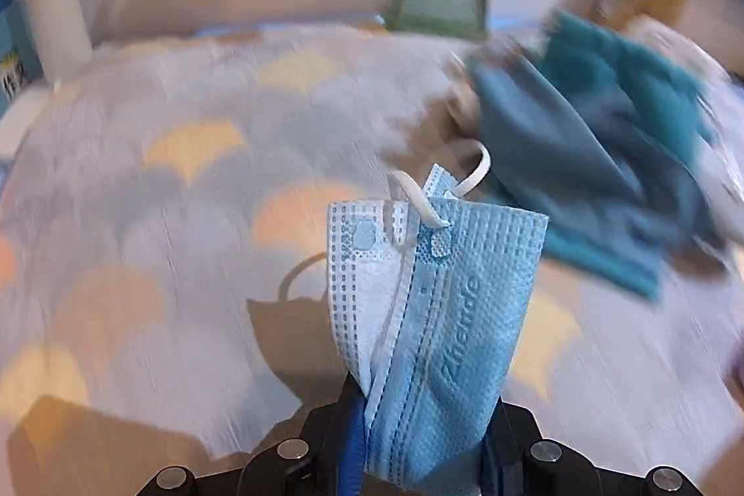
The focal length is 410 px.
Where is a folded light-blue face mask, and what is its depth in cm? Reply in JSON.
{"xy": [435, 316], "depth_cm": 9.3}
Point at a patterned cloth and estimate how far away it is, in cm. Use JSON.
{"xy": [156, 237], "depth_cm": 15.1}
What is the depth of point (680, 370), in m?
0.148
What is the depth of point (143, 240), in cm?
14.9
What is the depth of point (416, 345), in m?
0.094
